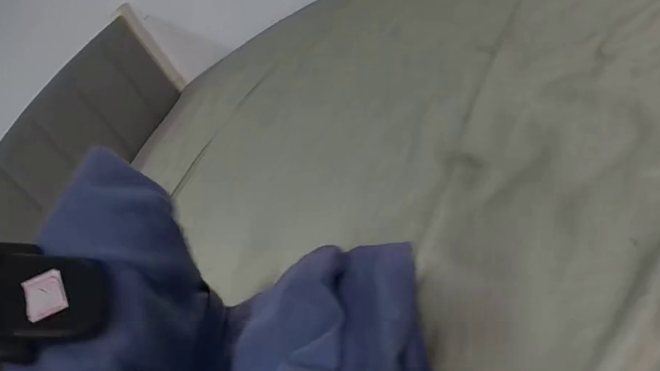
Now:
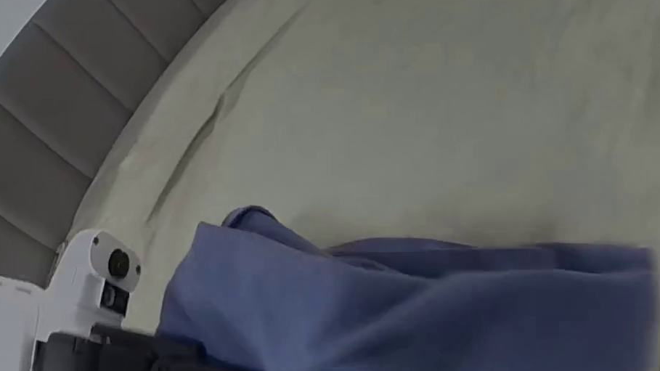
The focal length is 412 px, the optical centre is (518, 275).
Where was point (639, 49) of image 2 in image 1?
[407, 129]
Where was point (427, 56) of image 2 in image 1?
[287, 166]
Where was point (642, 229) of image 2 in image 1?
[391, 240]
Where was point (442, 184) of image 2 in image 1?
[291, 244]
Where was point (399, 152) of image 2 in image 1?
[269, 232]
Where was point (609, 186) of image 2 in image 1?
[377, 221]
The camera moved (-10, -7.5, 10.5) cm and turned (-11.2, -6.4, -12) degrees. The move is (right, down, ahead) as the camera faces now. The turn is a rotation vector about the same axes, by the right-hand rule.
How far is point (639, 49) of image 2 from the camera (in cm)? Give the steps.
Match in image 1: (407, 129)
Lens distortion: too large to triangulate
Depth by eye ~ 22.1 cm
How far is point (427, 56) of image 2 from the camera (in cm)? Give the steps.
Match in image 1: (287, 166)
Lens distortion: too large to triangulate
Depth by eye ~ 27.0 cm
